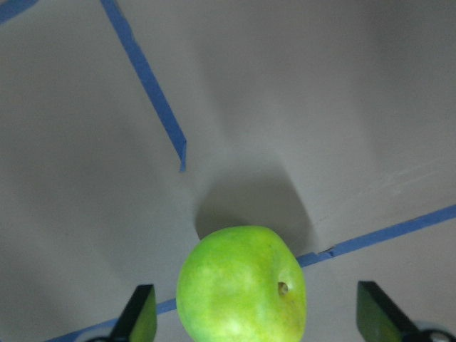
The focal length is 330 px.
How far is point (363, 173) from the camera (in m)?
0.221
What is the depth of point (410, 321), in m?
0.111
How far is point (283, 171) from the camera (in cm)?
22.5
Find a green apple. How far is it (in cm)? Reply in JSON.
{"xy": [241, 285], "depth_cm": 19.1}
